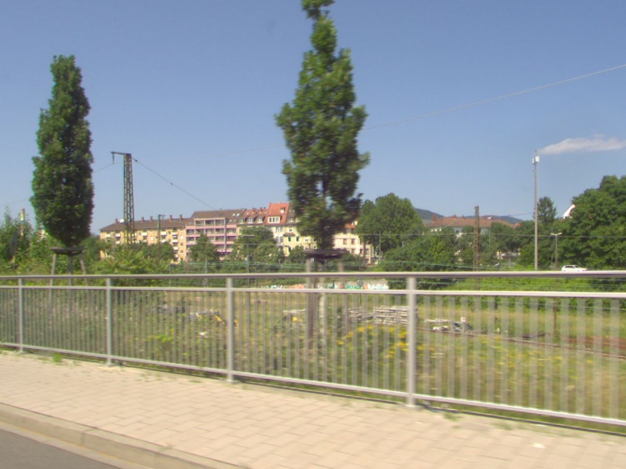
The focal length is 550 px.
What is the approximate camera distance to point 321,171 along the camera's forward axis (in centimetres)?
823

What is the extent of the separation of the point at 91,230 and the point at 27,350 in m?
3.83

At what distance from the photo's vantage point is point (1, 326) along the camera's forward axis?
1010 centimetres

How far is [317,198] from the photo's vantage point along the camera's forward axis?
826 centimetres

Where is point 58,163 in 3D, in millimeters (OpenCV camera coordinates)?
(-5572, -1484, 12183)

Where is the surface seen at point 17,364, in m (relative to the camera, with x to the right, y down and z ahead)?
(-4.43, 1.88, 8.15)

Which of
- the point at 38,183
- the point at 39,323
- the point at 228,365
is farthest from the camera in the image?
the point at 38,183

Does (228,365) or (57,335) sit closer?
(228,365)

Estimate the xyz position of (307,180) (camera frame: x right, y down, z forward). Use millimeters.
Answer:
(-86, -772, 8331)

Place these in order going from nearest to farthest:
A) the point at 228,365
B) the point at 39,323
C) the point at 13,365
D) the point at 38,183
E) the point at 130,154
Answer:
1. the point at 228,365
2. the point at 13,365
3. the point at 39,323
4. the point at 38,183
5. the point at 130,154

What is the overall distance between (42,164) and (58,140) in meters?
0.62

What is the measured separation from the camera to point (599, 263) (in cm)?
7742

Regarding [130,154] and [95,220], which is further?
[130,154]

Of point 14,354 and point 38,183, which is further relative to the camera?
point 38,183

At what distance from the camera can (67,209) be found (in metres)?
12.3

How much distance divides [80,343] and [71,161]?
17.3ft

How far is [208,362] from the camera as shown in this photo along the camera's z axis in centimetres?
780

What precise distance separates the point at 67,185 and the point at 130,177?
1224 inches

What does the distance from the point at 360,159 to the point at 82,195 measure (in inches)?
289

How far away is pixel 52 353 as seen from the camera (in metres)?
9.38

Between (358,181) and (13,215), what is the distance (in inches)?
1139

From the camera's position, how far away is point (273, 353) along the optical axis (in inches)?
306

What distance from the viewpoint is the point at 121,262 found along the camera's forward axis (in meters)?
19.4
